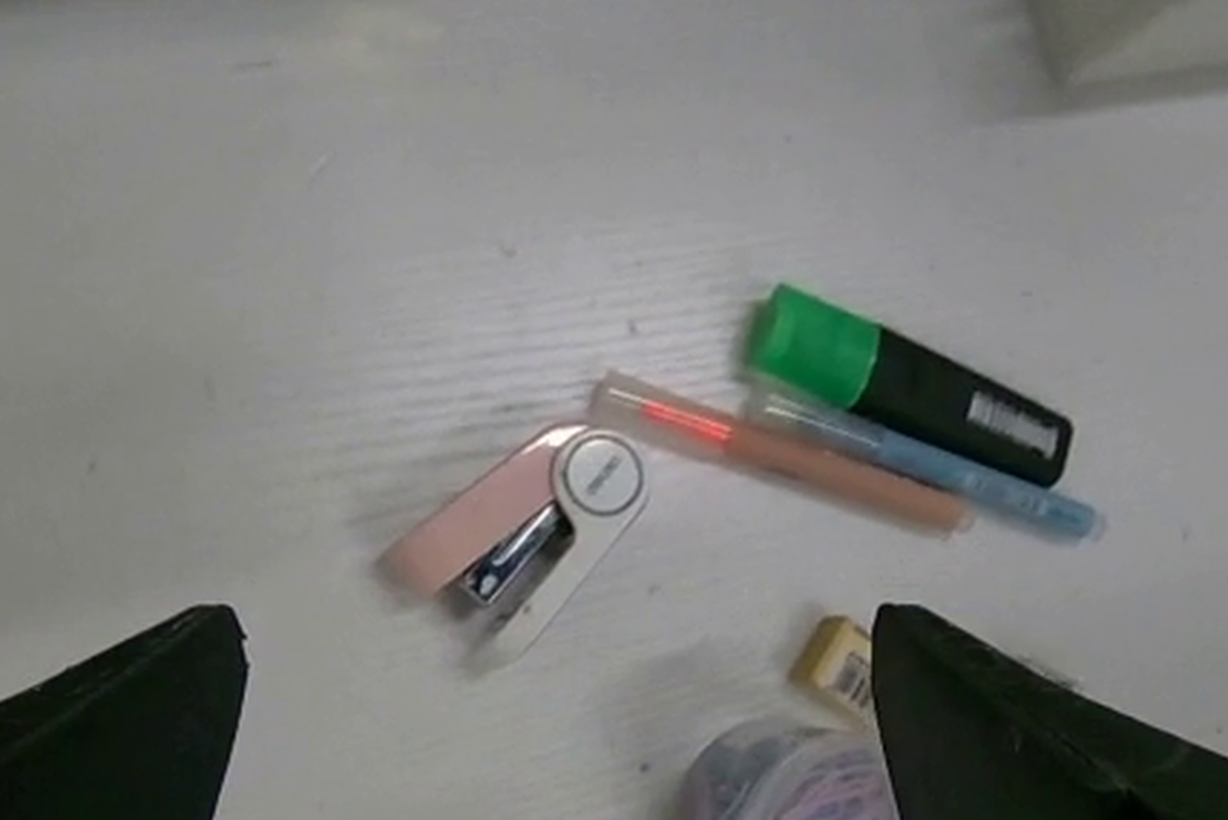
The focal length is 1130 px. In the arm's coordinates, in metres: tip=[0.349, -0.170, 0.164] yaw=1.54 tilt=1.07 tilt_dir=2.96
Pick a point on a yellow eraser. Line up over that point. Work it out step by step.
Yellow eraser: at (832, 654)
Where the gripper would land: (417, 660)
Offset right in the picture ≈ 0.114 m
Offset up in the picture ≈ 0.002 m
Picture right, in the arm's axes = (cos(yaw), sin(yaw)) = (cos(1.54), sin(1.54)) = (0.031, 1.000)
Picture up, in the arm's axes = (-sin(yaw), cos(yaw)) = (-1.000, 0.031)
Move = offset right * picture right + offset up * picture up = 0.114 * (0.031, 1.000) + 0.002 * (-1.000, 0.031) = (0.002, 0.114) m
Goal = tip + move = (0.349, -0.170) + (0.002, 0.114) = (0.351, -0.056) m
Distance to move = sqrt(0.002^2 + 0.114^2) = 0.114 m
Lined up before moving (within 0.02 m)? 0.114 >= 0.02, so no
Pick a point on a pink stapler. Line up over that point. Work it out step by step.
Pink stapler: at (519, 525)
Where the gripper would land: (417, 660)
Offset right in the picture ≈ 0.022 m
Offset up in the picture ≈ 0.033 m
Picture right, in the arm's axes = (cos(yaw), sin(yaw)) = (cos(1.54), sin(1.54)) = (0.031, 1.000)
Picture up, in the arm's axes = (-sin(yaw), cos(yaw)) = (-1.000, 0.031)
Move = offset right * picture right + offset up * picture up = 0.022 * (0.031, 1.000) + 0.033 * (-1.000, 0.031) = (-0.032, 0.023) m
Goal = tip + move = (0.349, -0.170) + (-0.032, 0.023) = (0.317, -0.147) m
Distance to move = sqrt((-0.032)^2 + 0.023^2) = 0.039 m
Lined up before moving (within 0.02 m)? 0.039 >= 0.02, so no
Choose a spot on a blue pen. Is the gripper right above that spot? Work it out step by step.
Blue pen: at (999, 487)
Where the gripper would land: (417, 660)
Offset right in the picture ≈ 0.171 m
Offset up in the picture ≈ 0.050 m
Picture right, in the arm's axes = (cos(yaw), sin(yaw)) = (cos(1.54), sin(1.54)) = (0.031, 1.000)
Picture up, in the arm's axes = (-sin(yaw), cos(yaw)) = (-1.000, 0.031)
Move = offset right * picture right + offset up * picture up = 0.171 * (0.031, 1.000) + 0.050 * (-1.000, 0.031) = (-0.045, 0.173) m
Goal = tip + move = (0.349, -0.170) + (-0.045, 0.173) = (0.304, 0.003) m
Distance to move = sqrt((-0.045)^2 + 0.173^2) = 0.179 m
Lined up (within 0.02 m)? 0.179 >= 0.02, so no
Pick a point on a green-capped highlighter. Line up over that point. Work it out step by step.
Green-capped highlighter: at (907, 384)
Where the gripper would land: (417, 660)
Offset right in the picture ≈ 0.138 m
Offset up in the picture ≈ 0.078 m
Picture right, in the arm's axes = (cos(yaw), sin(yaw)) = (cos(1.54), sin(1.54)) = (0.031, 1.000)
Picture up, in the arm's axes = (-sin(yaw), cos(yaw)) = (-1.000, 0.031)
Move = offset right * picture right + offset up * picture up = 0.138 * (0.031, 1.000) + 0.078 * (-1.000, 0.031) = (-0.074, 0.140) m
Goal = tip + move = (0.349, -0.170) + (-0.074, 0.140) = (0.275, -0.030) m
Distance to move = sqrt((-0.074)^2 + 0.140^2) = 0.158 m
Lined up before moving (within 0.02 m)? 0.158 >= 0.02, so no
